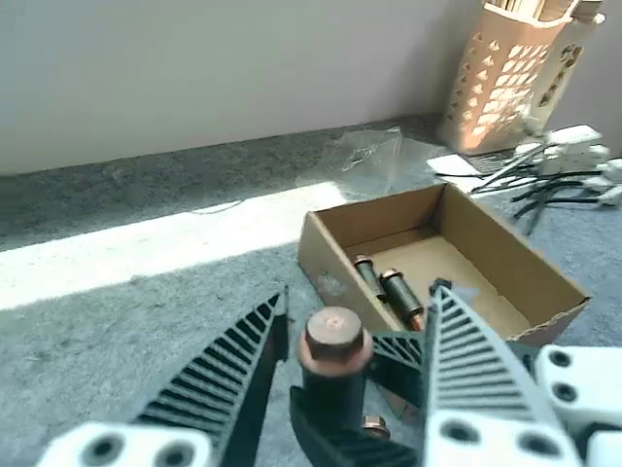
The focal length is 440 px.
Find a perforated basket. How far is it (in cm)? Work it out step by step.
Position in the image: (505, 68)
Opposite edges: (469, 154), (523, 22)
Size in the image = sqrt((523 - 469)^2 + (154 - 22)^2) = 143 px
Actual size: about 15.9 cm
Distance from the camera = focal length * actual size / size in the image = 440 * 15.9 / 143 = 48.9 cm
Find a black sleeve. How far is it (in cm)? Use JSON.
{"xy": [336, 389], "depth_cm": 11.8}
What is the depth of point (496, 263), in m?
0.370
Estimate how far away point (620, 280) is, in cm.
40.7
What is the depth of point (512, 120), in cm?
56.3
